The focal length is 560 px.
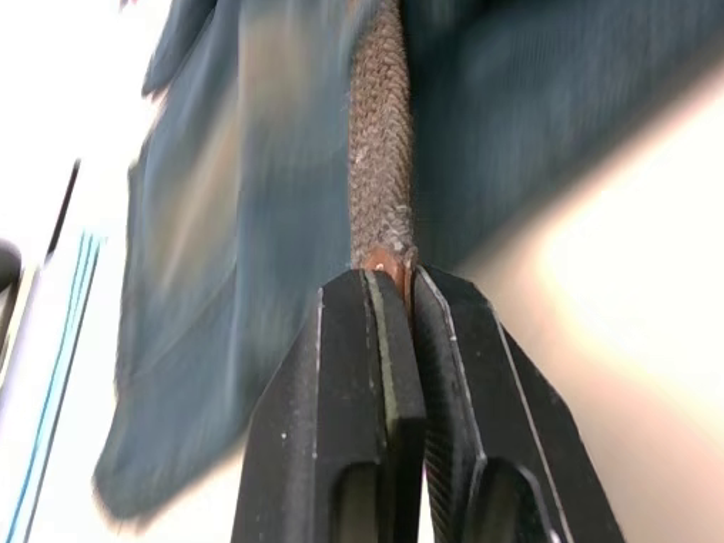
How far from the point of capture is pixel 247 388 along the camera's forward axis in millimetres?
188

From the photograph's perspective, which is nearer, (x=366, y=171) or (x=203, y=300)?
(x=366, y=171)

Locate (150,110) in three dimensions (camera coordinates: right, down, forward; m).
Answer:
(-0.171, -0.130, 0.447)

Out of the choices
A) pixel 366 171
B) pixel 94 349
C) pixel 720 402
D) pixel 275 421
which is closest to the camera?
pixel 275 421

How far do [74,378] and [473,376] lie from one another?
0.43m

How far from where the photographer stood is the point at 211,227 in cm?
26.2

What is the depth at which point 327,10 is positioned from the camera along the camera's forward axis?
227 mm

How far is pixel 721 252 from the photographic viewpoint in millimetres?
95

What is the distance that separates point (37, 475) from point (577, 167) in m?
0.45

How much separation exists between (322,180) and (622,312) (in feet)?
0.37

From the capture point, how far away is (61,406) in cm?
42.4

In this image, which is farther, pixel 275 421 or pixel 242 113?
pixel 242 113

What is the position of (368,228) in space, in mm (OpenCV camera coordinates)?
(1, -8, 109)

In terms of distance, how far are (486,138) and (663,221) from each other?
0.05 metres

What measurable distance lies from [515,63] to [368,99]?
0.119ft

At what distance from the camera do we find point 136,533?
0.26 metres

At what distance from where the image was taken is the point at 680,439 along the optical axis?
9.3 cm

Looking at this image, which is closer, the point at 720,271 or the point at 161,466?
the point at 720,271

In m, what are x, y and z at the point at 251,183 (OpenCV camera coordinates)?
(-0.044, -0.035, 0.220)

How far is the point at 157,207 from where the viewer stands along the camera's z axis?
339 millimetres

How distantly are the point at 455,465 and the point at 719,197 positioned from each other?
73 millimetres

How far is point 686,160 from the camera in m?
0.10

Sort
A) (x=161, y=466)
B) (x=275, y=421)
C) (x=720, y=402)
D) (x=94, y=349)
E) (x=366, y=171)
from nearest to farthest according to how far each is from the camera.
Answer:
(x=275, y=421) → (x=720, y=402) → (x=366, y=171) → (x=161, y=466) → (x=94, y=349)
